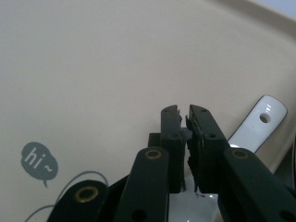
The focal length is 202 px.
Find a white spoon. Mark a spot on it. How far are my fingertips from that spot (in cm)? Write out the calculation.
Where the fingertips would meet: at (182, 122), depth: about 11.2 cm
White spoon: at (259, 121), depth: about 11.4 cm
Forward = object depth - fingertip depth = 11.4 - 11.2 = 0.2 cm
Right of the fingertips: about 4.4 cm
Down from the fingertips: about 0.0 cm
Total distance = sqrt(forward^2 + right^2 + down^2) = sqrt(0.2^2 + 4.4^2 + 0.0^2) = 4.4 cm
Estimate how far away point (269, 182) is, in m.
0.056
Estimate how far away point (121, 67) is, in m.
0.151
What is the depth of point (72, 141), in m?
0.134
